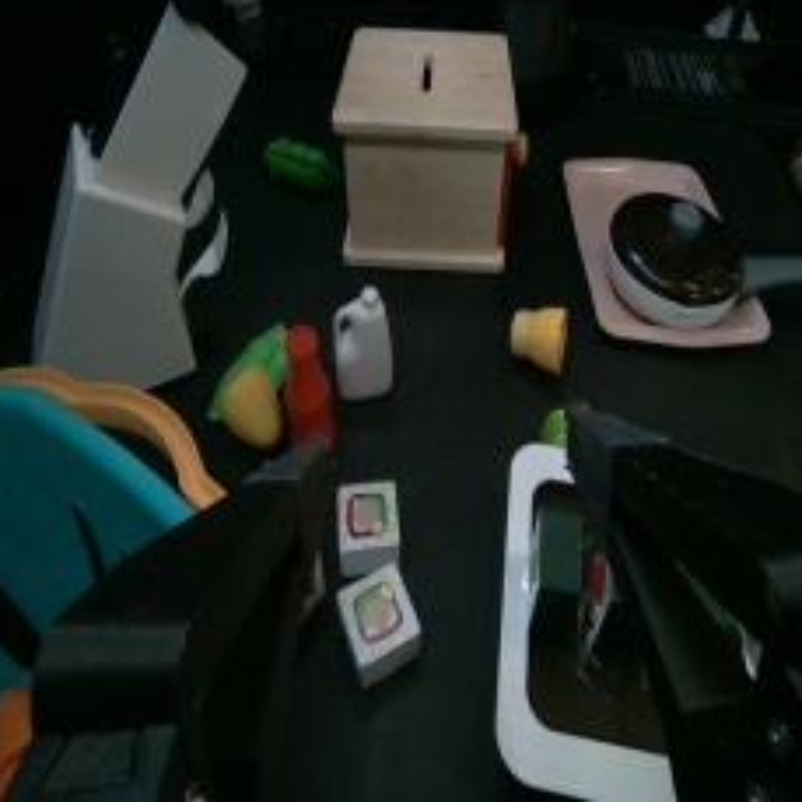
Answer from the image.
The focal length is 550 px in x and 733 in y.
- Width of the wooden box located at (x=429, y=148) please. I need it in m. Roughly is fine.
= 0.13
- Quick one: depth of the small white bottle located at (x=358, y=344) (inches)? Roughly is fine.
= 15
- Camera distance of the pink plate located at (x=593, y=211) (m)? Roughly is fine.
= 0.55
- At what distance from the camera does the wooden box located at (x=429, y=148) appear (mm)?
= 436
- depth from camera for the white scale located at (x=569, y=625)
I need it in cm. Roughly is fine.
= 27
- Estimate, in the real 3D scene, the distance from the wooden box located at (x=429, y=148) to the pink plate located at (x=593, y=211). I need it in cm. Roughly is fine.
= 20
